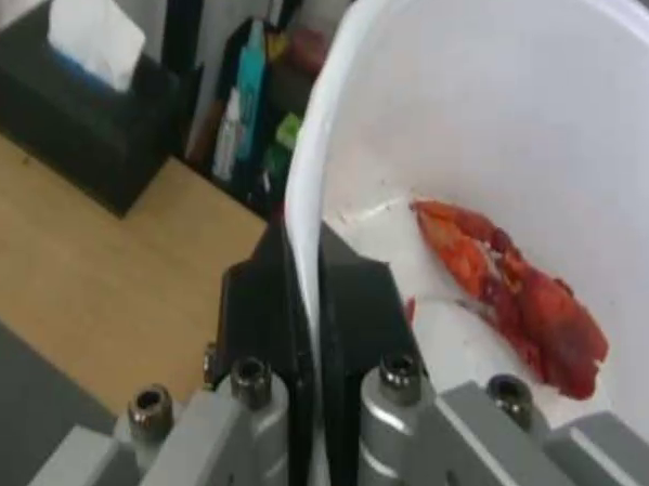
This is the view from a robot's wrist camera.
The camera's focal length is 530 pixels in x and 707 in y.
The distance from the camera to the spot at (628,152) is 21.2 cm.
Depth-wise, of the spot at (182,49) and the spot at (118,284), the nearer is the spot at (118,284).
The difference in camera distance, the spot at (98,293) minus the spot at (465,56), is 35.1 cm.
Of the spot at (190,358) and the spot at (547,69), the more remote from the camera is the spot at (190,358).
